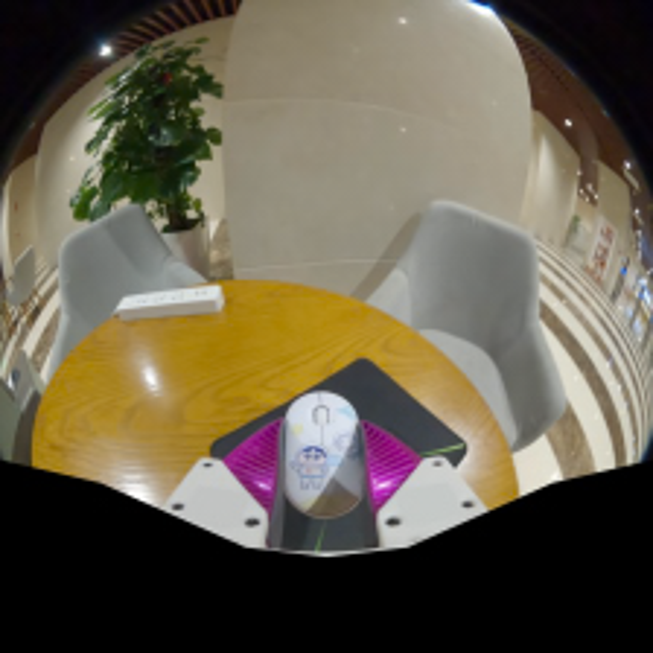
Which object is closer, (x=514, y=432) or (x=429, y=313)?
(x=514, y=432)

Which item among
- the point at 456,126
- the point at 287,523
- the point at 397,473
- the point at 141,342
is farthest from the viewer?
the point at 456,126

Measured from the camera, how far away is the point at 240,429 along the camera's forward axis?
0.884 feet

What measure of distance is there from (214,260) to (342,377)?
89.40 inches

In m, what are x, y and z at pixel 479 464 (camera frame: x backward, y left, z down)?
(-0.238, -0.189, 0.173)

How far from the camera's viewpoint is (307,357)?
363mm

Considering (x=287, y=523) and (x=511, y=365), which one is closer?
(x=287, y=523)

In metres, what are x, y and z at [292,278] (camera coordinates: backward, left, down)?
(-0.978, 0.132, -0.184)

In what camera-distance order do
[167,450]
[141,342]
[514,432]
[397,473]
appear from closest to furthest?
[397,473]
[167,450]
[141,342]
[514,432]

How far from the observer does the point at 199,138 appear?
836 mm

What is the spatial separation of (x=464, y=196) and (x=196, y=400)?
1176 millimetres

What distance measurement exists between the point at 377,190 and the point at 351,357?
27.79 inches

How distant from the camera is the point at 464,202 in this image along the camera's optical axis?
906 mm

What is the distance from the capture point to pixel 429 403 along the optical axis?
311 millimetres

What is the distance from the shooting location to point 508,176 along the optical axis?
826 millimetres

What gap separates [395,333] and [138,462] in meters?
0.428

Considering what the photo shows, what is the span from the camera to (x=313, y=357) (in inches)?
14.31

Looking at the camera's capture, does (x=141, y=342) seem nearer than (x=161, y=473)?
No

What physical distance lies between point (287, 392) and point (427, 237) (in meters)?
0.756

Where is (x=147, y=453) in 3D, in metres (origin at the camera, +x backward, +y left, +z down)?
(-0.223, 0.222, 0.158)

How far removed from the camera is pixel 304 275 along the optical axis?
0.984 m

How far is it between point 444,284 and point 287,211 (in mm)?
618

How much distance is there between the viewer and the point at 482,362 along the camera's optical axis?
79.2 centimetres
